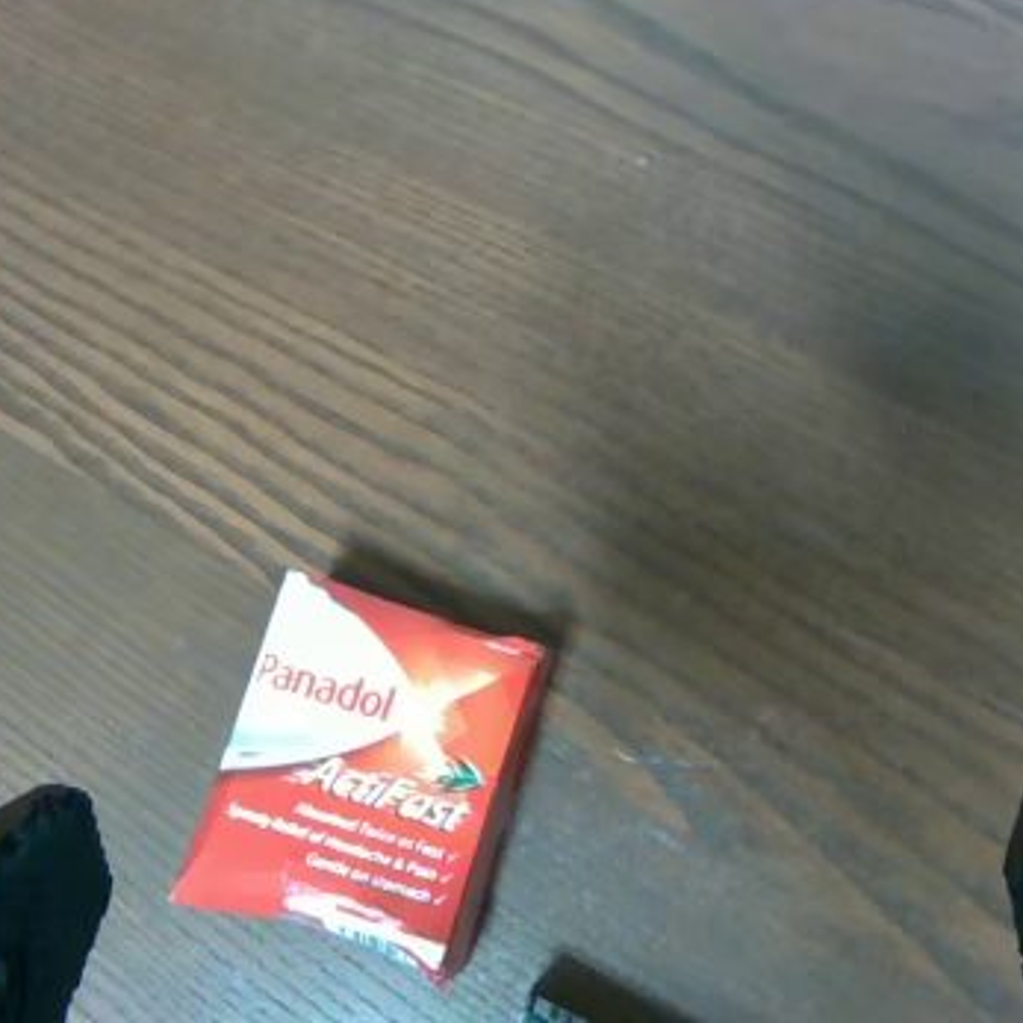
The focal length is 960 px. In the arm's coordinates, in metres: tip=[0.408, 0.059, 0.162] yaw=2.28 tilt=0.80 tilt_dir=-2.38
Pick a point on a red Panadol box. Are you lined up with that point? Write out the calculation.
Red Panadol box: pixel (343, 844)
Going straight down, the gripper lands at: (558, 835)
Error right in the picture ≈ -0.049 m
Error up in the picture ≈ -0.002 m
Picture right, in the arm's axes = (cos(yaw), sin(yaw)) = (cos(2.28), sin(2.28)) = (-0.651, 0.759)
Picture up, in the arm's axes = (-sin(yaw), cos(yaw)) = (-0.759, -0.651)
Move = error right × picture right + error up × picture up = -0.049 × (-0.651, 0.759) + (-0.002) × (-0.759, -0.651) = (0.033, -0.036) m
Goal = tip + move = (0.408, 0.059) + (0.033, -0.036) = (0.441, 0.023) m
Length of the move = √(0.033² + (-0.036)²) = 0.049 m
Lined up (within 0.02 m)? 0.049 ≥ 0.02, so no
